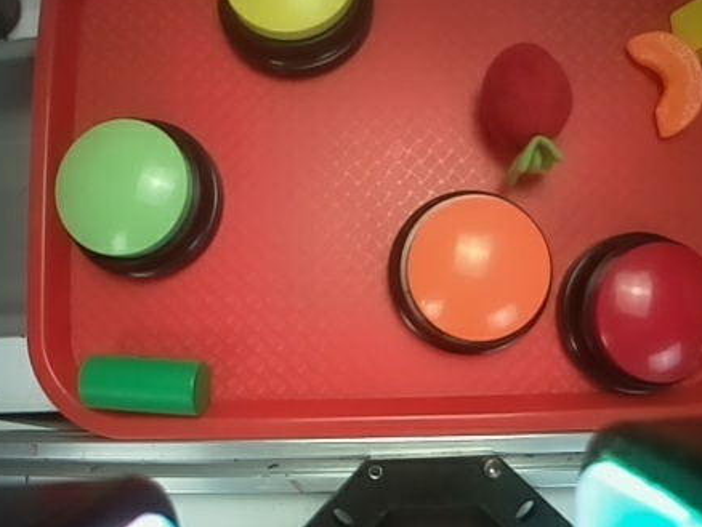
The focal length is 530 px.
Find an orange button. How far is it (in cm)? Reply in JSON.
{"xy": [475, 266], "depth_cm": 26.0}
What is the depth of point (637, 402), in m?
0.286
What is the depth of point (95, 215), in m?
0.259
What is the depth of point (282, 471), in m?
0.283
